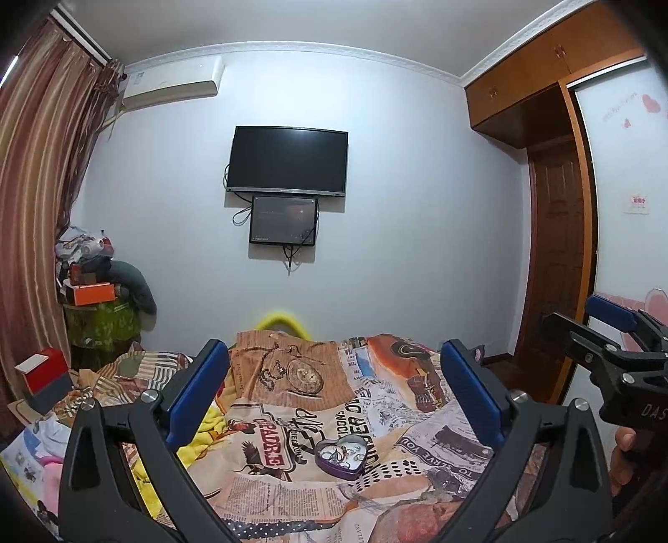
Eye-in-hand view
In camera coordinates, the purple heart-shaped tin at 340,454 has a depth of 0.39 meters.
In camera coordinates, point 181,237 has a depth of 1.43 meters.
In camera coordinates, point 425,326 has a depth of 1.77 meters.
